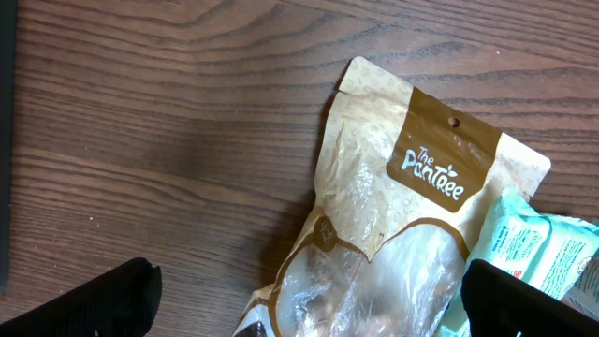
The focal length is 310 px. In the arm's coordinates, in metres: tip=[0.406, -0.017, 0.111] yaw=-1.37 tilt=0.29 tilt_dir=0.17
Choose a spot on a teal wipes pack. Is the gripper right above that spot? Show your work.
Teal wipes pack: pixel (539, 246)
Going straight down, the gripper lands at: (297, 190)
Gap right in the picture: about 0.146 m
Gap up in the picture: about -0.025 m
Picture right, in the arm's axes = (cos(yaw), sin(yaw)) = (cos(-1.37), sin(-1.37)) = (0.199, -0.980)
Picture up, in the arm's axes = (-sin(yaw), cos(yaw)) = (0.980, 0.199)
Move = gap right * picture right + gap up * picture up = 0.146 * (0.199, -0.980) + (-0.025) * (0.980, 0.199) = (0.005, -0.148) m
Goal = tip + move = (0.406, -0.017) + (0.005, -0.148) = (0.411, -0.165) m
Length of the move = sqrt(0.005^2 + (-0.148)^2) = 0.148 m
Lined up (within 0.02 m)? 0.148 >= 0.02, so no
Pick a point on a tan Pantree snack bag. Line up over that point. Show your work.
Tan Pantree snack bag: pixel (418, 165)
Going straight down, the gripper lands at: (297, 190)
Gap right in the picture: about 0.072 m
Gap up in the picture: about 0.022 m
Picture right, in the arm's axes = (cos(yaw), sin(yaw)) = (cos(-1.37), sin(-1.37)) = (0.199, -0.980)
Picture up, in the arm's axes = (-sin(yaw), cos(yaw)) = (0.980, 0.199)
Move = gap right * picture right + gap up * picture up = 0.072 * (0.199, -0.980) + 0.022 * (0.980, 0.199) = (0.036, -0.066) m
Goal = tip + move = (0.406, -0.017) + (0.036, -0.066) = (0.442, -0.083) m
Length of the move = sqrt(0.036^2 + (-0.066)^2) = 0.075 m
Already lined up (within 0.02 m)? 0.075 >= 0.02, so no
